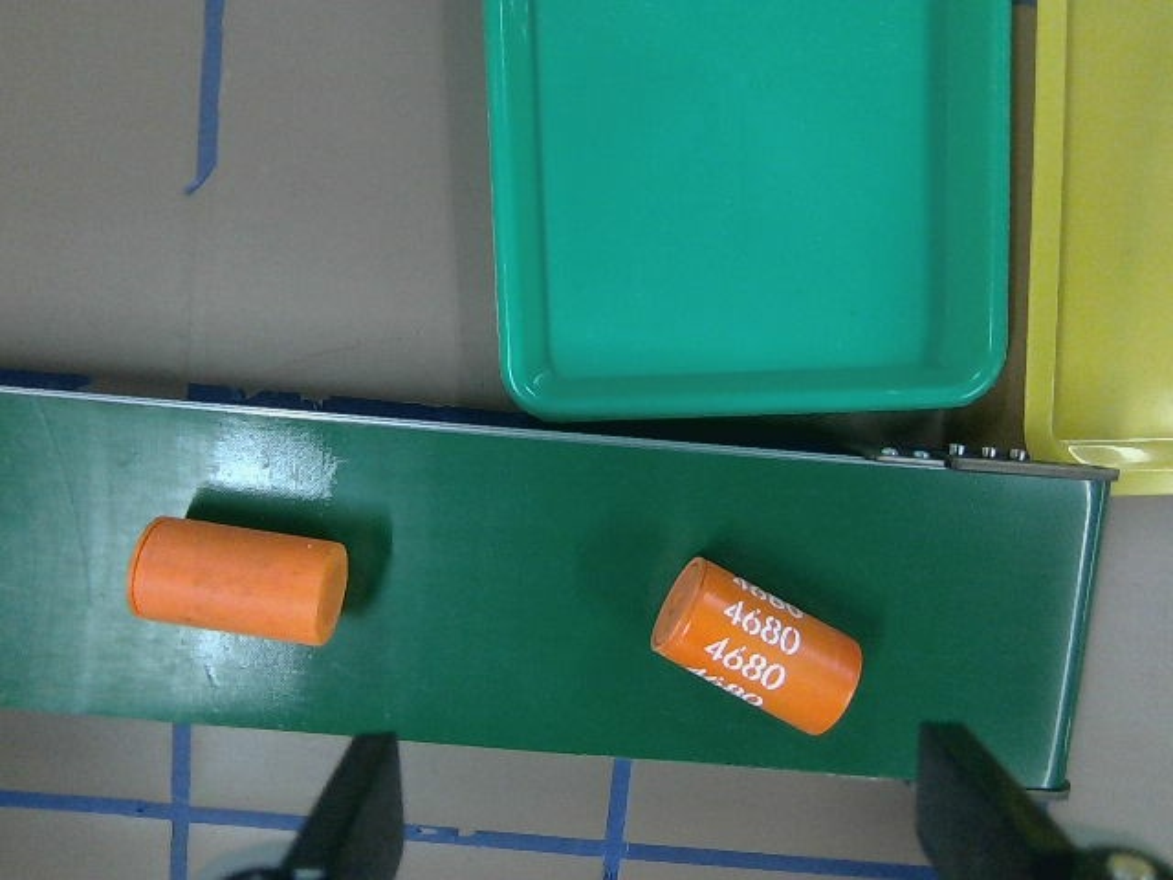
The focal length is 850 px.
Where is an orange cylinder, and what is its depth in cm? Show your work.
Location: (723, 627)
Edge pixels: (666, 597), (851, 697)
Size in the image = sqrt((851 - 666)^2 + (697 - 597)^2) = 210 px
Real size ≈ 9.1 cm
Distance = focal length * real size / size in the image = 850 * 9.1 / 210 = 36.8 cm
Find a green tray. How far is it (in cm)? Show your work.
Location: (752, 197)
Edge pixels: (493, 209), (1007, 209)
Size in the image = 1007 - 493 = 514 px
Real size ≈ 25.0 cm
Distance = focal length * real size / size in the image = 850 * 25.0 / 514 = 41.3 cm
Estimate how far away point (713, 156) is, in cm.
43.3
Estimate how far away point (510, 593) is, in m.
0.395
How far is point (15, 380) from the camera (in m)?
0.450
